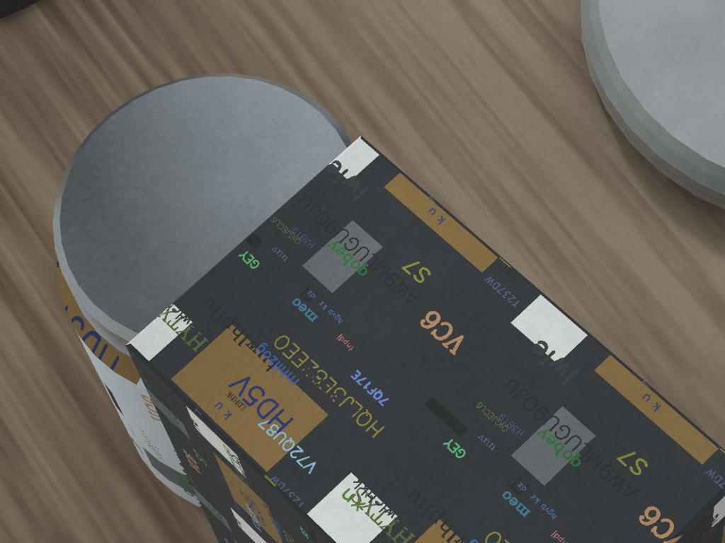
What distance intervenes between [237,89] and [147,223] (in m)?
0.04

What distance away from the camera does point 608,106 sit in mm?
628

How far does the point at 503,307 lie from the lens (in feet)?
1.40

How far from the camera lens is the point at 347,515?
0.41m

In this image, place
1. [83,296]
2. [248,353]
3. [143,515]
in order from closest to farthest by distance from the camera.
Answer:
[248,353]
[83,296]
[143,515]

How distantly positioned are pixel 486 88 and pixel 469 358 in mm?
232

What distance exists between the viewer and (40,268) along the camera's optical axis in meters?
0.63

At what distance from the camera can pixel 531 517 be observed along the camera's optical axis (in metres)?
0.41

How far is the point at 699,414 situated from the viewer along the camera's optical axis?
59.6cm

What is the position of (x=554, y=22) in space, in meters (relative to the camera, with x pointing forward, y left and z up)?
(0.652, -0.055, 0.071)

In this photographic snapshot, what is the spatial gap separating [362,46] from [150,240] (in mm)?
159

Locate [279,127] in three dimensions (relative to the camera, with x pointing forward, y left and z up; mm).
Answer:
(524, 19, 33)

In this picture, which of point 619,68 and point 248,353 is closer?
point 248,353

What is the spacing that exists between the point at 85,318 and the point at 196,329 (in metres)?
0.10

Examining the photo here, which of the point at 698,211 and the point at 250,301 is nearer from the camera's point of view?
the point at 250,301

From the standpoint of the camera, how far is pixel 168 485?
1.944 feet

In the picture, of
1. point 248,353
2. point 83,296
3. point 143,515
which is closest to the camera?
point 248,353

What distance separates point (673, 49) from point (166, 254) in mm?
180

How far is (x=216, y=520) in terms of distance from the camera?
0.51 meters

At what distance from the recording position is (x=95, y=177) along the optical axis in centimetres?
52.3

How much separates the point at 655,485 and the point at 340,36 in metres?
0.28

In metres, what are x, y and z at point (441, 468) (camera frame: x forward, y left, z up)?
(0.415, -0.014, -0.036)
